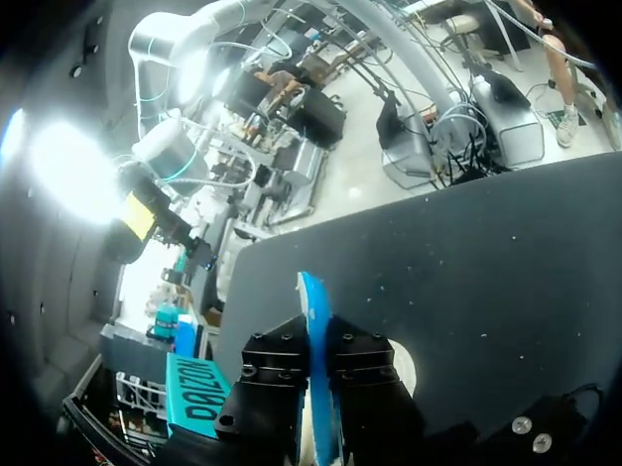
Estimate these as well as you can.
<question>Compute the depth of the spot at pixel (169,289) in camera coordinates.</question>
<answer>roughly 4085 millimetres</answer>
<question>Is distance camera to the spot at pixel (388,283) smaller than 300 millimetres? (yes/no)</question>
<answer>yes</answer>
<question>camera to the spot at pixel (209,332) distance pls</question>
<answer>roughly 1083 millimetres</answer>
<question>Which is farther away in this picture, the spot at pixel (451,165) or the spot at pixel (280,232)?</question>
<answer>the spot at pixel (280,232)</answer>
